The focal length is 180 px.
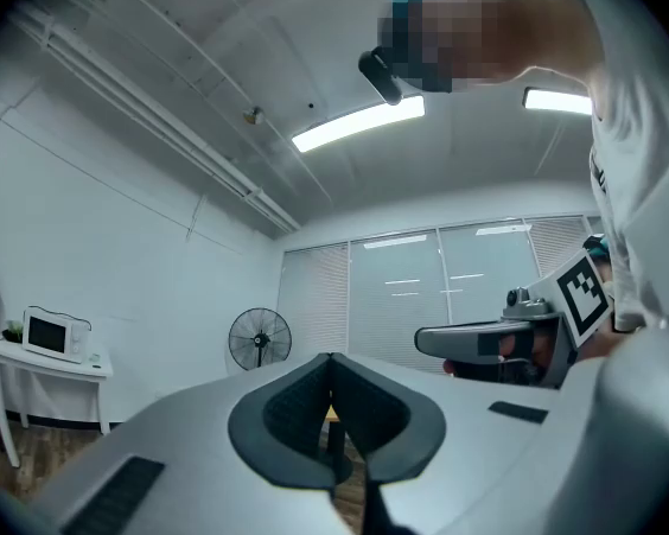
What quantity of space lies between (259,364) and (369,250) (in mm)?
2082

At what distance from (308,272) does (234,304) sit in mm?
1168

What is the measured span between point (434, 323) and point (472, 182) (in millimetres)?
2078

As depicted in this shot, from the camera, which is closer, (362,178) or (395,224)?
(395,224)

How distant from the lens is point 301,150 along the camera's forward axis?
165.9 cm

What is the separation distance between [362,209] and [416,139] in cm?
137.9

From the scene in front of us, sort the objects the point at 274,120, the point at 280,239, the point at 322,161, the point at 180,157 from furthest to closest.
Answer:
the point at 280,239, the point at 322,161, the point at 274,120, the point at 180,157

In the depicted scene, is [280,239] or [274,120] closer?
[274,120]

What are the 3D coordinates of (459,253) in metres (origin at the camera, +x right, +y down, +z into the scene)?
(1.483, -0.172, 1.877)

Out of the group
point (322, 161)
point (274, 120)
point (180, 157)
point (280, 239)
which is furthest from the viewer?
point (280, 239)

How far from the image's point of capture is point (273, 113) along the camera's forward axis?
6.582ft

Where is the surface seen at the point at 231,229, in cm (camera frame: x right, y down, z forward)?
(-149.6, -56.0, 237.3)

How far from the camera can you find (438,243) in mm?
2017

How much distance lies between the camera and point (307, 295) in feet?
8.23

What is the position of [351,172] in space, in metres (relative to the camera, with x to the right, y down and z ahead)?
(0.256, -1.399, 2.452)

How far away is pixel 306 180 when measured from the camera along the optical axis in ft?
10.31

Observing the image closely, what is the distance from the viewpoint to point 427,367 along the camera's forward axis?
1.64 m

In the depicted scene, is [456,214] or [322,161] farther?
[322,161]

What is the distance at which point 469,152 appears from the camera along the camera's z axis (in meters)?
2.19

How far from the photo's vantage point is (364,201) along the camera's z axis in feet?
8.80

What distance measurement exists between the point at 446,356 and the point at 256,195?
96.30 inches

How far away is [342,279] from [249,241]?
1598 millimetres

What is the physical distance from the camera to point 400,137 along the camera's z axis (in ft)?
7.32
